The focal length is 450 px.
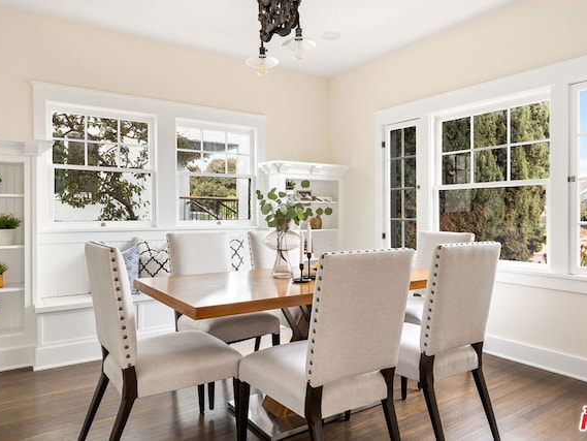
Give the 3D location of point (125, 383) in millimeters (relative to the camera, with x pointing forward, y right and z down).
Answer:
(1898, -704, 682)

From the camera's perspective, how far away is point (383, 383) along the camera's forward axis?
1966 millimetres

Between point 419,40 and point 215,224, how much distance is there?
2.69m

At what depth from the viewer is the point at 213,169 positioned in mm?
4710

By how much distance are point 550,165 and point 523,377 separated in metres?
1.55

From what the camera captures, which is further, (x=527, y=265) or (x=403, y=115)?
(x=403, y=115)

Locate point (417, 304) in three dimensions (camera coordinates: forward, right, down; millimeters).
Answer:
(3210, 884, 596)

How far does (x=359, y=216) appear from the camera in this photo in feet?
16.7

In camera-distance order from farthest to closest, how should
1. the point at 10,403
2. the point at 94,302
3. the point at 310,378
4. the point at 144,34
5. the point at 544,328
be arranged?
1. the point at 144,34
2. the point at 544,328
3. the point at 10,403
4. the point at 94,302
5. the point at 310,378

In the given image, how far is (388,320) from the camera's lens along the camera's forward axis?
1.89 m

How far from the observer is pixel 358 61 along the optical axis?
191 inches

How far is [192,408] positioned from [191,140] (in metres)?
2.75

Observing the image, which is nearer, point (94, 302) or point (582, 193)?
point (94, 302)

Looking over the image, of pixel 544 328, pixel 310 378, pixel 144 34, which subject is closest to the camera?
pixel 310 378

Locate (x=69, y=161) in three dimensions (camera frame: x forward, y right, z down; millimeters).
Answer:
(3968, -1956, -514)

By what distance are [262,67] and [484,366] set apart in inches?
106

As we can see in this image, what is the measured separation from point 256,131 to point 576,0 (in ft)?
9.94

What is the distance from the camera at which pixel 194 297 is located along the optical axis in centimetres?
207

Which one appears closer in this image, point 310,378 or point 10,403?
point 310,378

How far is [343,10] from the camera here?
364 cm

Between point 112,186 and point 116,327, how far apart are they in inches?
101

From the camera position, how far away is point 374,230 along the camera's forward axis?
487 cm

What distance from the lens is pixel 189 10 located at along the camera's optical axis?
365cm
